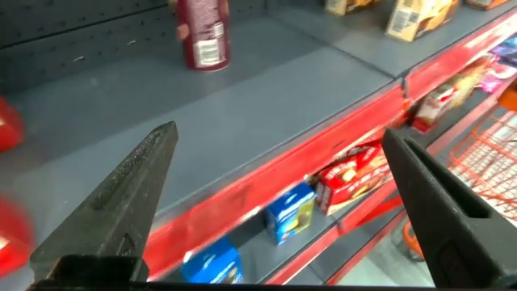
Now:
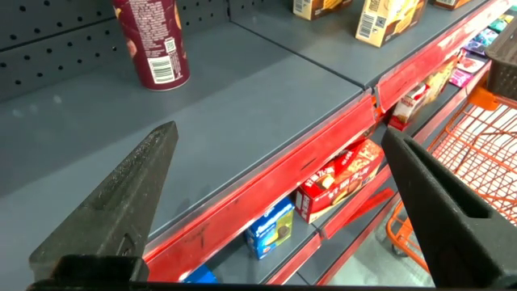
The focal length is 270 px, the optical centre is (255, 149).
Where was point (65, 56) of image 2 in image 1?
[121, 38]
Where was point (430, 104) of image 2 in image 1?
[456, 108]
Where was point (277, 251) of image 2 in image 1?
[295, 239]
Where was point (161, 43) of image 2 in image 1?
[211, 27]
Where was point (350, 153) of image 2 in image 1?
[372, 148]
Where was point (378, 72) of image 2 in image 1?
[409, 64]
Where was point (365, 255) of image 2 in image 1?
[379, 256]
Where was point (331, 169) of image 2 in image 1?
[353, 163]
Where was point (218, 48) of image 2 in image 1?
[256, 38]
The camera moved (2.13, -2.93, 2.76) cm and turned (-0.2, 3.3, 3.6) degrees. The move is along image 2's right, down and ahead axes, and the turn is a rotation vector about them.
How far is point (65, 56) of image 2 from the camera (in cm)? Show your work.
Same point in image 1: (121, 38)
Lens distortion: small
Corrected for the turn = (121, 38) rotated by (0.2, -3.3, -3.6) degrees = (94, 43)
Shift in x = 94 − 65 = 29 px
Pixels from centre = 94 − 255 = -161 px
Depth = (focal length × move right − pixels from centre × move ahead) / shift = (270 × 2.13 − (-161) × 2.76) / 29 = (575.1 − (-444.36)) / 29 = 1019.46 / 29 = 35.2 cm
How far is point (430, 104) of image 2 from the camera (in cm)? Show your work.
Same point in image 1: (456, 108)
Lens distortion: small
Corrected for the turn = (456, 108) rotated by (0.2, -3.3, -3.6) degrees = (430, 97)
Shift in y = 97 − 104 = -7 px, too small to triangulate
Estimated depth ≈ 92.6 cm
